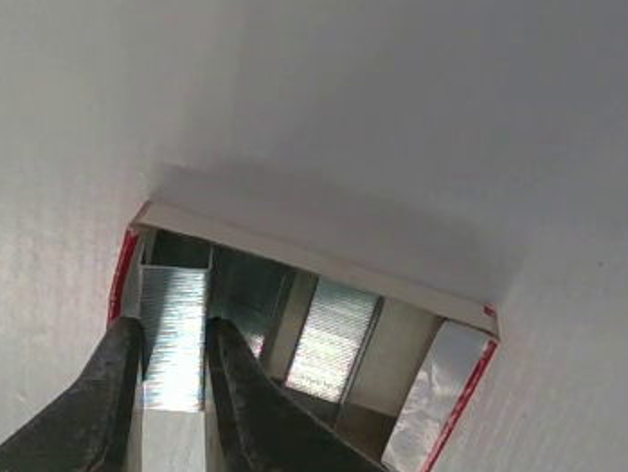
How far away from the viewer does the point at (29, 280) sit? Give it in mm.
The camera is 158 mm from the point at (29, 280).

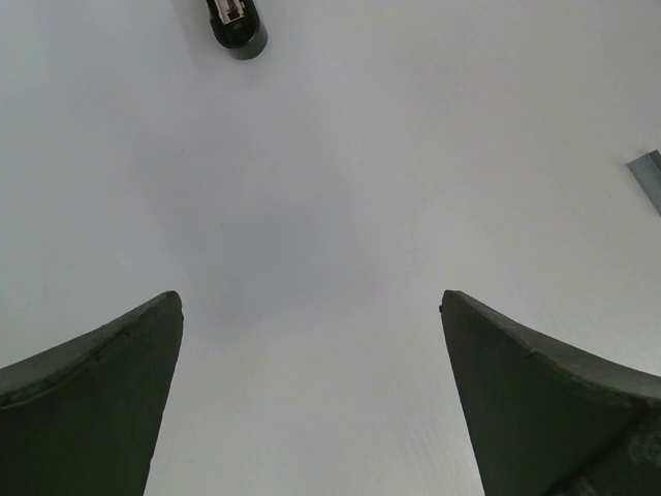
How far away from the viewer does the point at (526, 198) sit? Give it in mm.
The camera is 248 mm from the point at (526, 198).

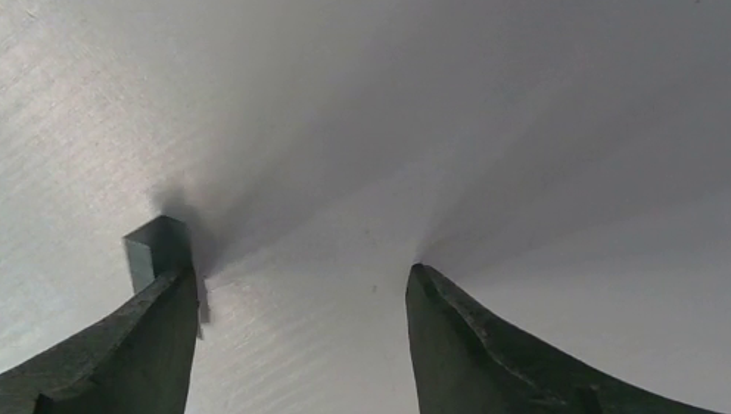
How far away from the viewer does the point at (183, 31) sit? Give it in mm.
The camera is 122 mm from the point at (183, 31).

